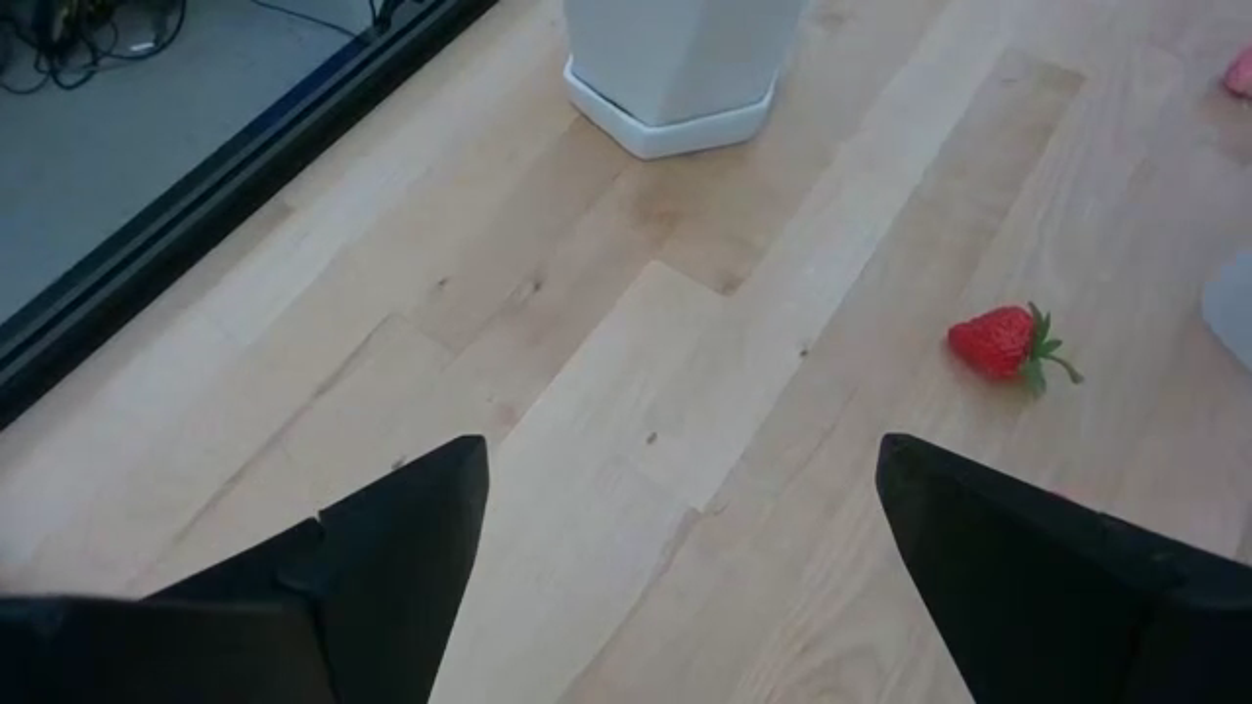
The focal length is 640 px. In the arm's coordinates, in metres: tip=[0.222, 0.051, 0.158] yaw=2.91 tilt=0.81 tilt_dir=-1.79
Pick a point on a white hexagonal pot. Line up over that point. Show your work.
White hexagonal pot: pixel (675, 59)
Spot straight below the gripper: (662, 589)
Gap right in the picture ~ 0.010 m
Gap up in the picture ~ 0.231 m
Picture right, in the arm's axes = (cos(yaw), sin(yaw)) = (cos(2.91), sin(2.91)) = (-0.973, 0.230)
Picture up, in the arm's axes = (-sin(yaw), cos(yaw)) = (-0.230, -0.973)
Move = gap right * picture right + gap up * picture up = 0.010 * (-0.973, 0.230) + 0.231 * (-0.230, -0.973) = (-0.063, -0.222) m
Goal = tip + move = (0.222, 0.051) + (-0.063, -0.222) = (0.159, -0.171) m
Distance to move = sqrt((-0.063)**2 + (-0.222)**2) = 0.231 m
Lined up before moving (within 0.02 m)? 0.231 >= 0.02, so no
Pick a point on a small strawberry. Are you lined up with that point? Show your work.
Small strawberry: pixel (1002, 343)
Spot straight below the gripper: (662, 589)
Gap right in the picture ~ 0.155 m
Gap up in the picture ~ 0.100 m
Picture right, in the arm's axes = (cos(yaw), sin(yaw)) = (cos(2.91), sin(2.91)) = (-0.973, 0.230)
Picture up, in the arm's axes = (-sin(yaw), cos(yaw)) = (-0.230, -0.973)
Move = gap right * picture right + gap up * picture up = 0.155 * (-0.973, 0.230) + 0.100 * (-0.230, -0.973) = (-0.174, -0.062) m
Goal = tip + move = (0.222, 0.051) + (-0.174, -0.062) = (0.048, -0.011) m
Distance to move = sqrt((-0.174)**2 + (-0.062)**2) = 0.185 m
Lined up (within 0.02 m)? 0.185 >= 0.02, so no
